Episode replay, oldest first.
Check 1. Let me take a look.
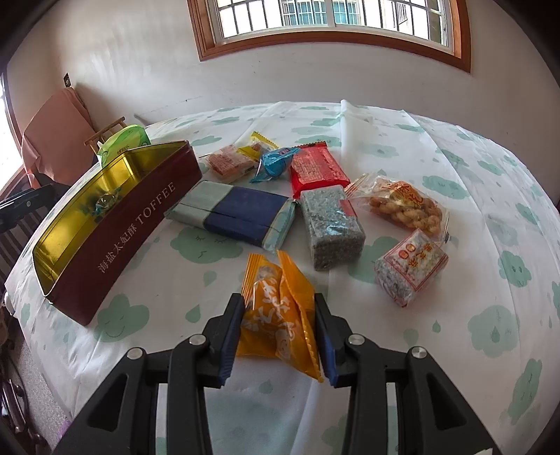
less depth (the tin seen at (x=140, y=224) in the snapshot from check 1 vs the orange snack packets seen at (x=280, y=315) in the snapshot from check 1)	orange snack packets
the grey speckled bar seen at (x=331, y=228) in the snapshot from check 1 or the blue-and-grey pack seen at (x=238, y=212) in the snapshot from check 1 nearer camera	grey speckled bar
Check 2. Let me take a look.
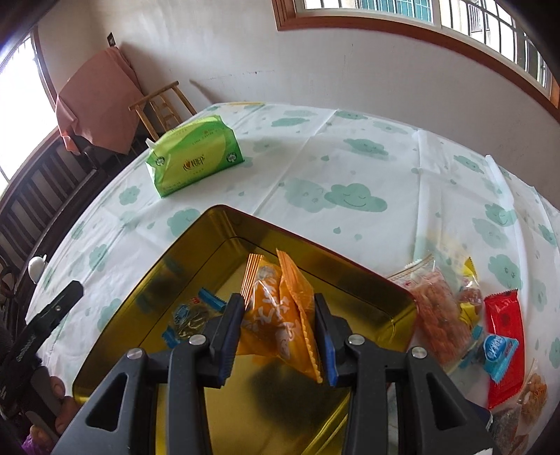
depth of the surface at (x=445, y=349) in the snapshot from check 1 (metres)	0.093
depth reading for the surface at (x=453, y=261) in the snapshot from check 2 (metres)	0.160
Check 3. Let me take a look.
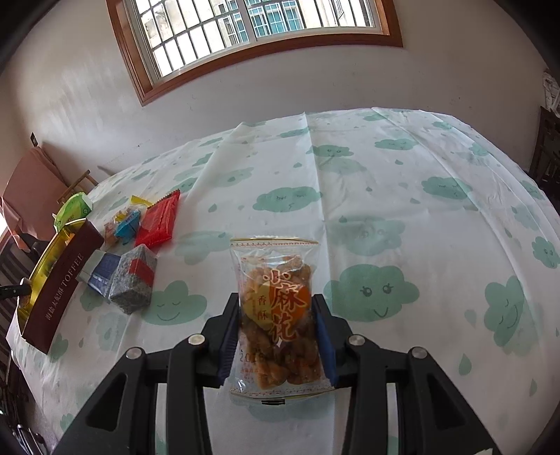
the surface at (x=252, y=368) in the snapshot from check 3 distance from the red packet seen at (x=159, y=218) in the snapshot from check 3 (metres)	0.215
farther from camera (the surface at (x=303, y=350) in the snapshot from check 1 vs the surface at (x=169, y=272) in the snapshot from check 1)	surface at (x=169, y=272) in the snapshot from check 1
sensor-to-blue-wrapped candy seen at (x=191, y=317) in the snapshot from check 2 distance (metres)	0.149
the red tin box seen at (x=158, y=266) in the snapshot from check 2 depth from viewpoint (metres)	0.152
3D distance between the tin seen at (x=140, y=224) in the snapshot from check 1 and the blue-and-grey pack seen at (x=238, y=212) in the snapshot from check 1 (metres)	0.105
